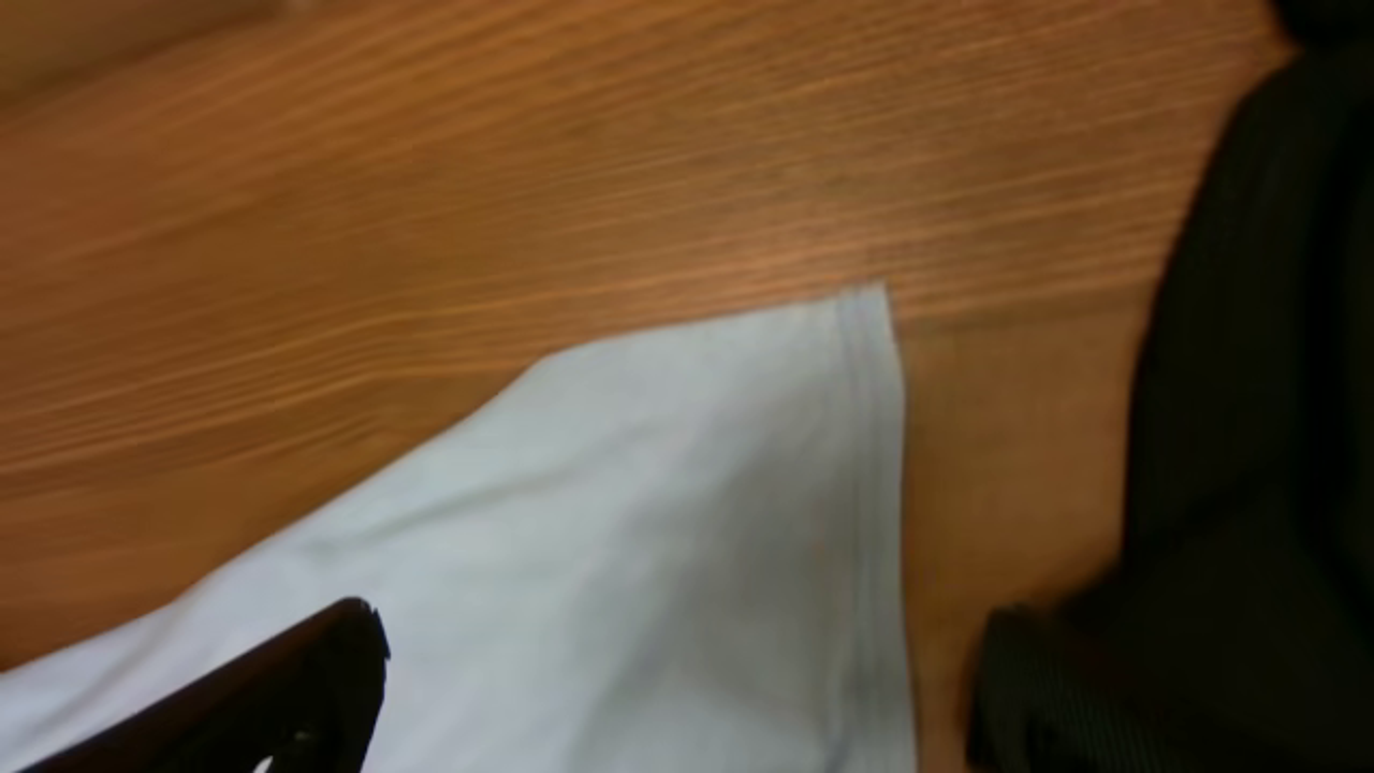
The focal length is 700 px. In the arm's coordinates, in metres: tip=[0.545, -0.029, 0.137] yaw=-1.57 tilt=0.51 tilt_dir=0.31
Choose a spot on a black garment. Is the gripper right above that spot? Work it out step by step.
Black garment: pixel (1194, 668)
Going straight down, the gripper lands at: (751, 511)
Gap right in the picture ~ 0.127 m
Gap up in the picture ~ -0.041 m
Picture right, in the arm's axes = (cos(yaw), sin(yaw)) = (cos(-1.57), sin(-1.57)) = (0.001, -1.000)
Picture up, in the arm's axes = (-sin(yaw), cos(yaw)) = (1.000, 0.001)
Move = gap right * picture right + gap up * picture up = 0.127 * (0.001, -1.000) + (-0.041) * (1.000, 0.001) = (-0.041, -0.127) m
Target = tip + move = (0.545, -0.029) + (-0.041, -0.127) = (0.504, -0.156) m
Distance to move = sqrt((-0.041)**2 + (-0.127)**2) = 0.133 m
Lined up (within 0.02 m)? 0.133 >= 0.02, so no
